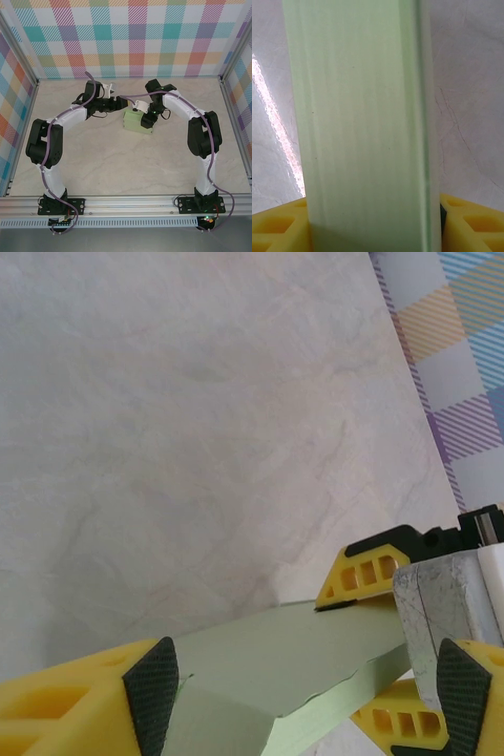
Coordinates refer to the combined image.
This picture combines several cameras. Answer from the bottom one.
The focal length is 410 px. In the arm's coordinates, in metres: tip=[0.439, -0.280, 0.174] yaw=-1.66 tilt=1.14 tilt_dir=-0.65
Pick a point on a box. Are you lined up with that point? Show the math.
Box: at (289, 672)
Going straight down, the gripper lands at: (51, 678)
Offset right in the image ≈ 0.037 m
Offset up in the image ≈ 0.000 m
Image right, in the arm's axes = (cos(yaw), sin(yaw)) = (cos(-1.66), sin(-1.66)) = (-0.089, -0.996)
Image up, in the arm's axes = (-sin(yaw), cos(yaw)) = (0.996, -0.089)
Move = offset right × image right + offset up × image up = 0.037 × (-0.089, -0.996) + 0.000 × (0.996, -0.089) = (-0.003, -0.037) m
Goal = tip + move = (0.439, -0.280) + (-0.003, -0.037) = (0.436, -0.317) m
Length of the move = √((-0.003)² + (-0.037)²) = 0.037 m
Lined up (within 0.02 m)? 0.037 ≥ 0.02, so no
